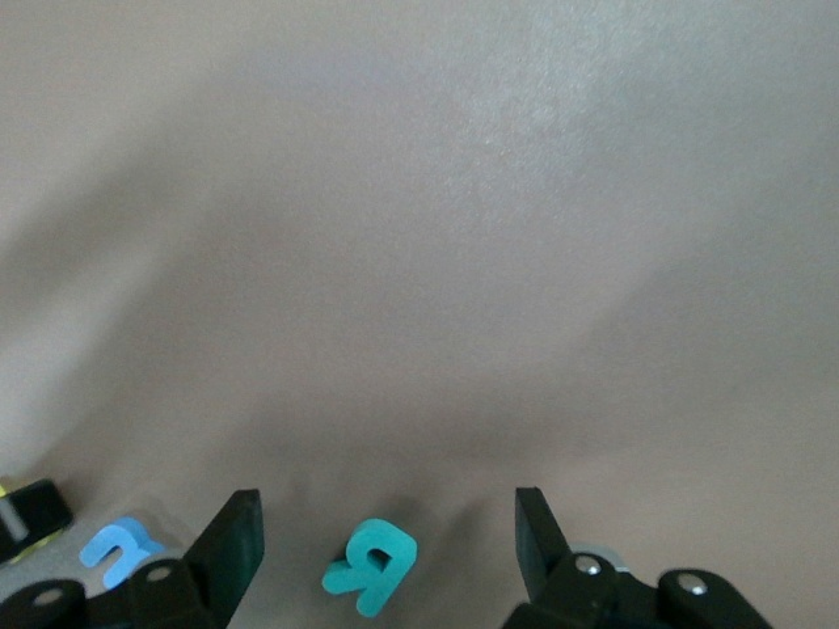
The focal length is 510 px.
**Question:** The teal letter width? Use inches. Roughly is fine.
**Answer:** 1 inch.

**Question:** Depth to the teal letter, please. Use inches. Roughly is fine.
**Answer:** 8 inches.

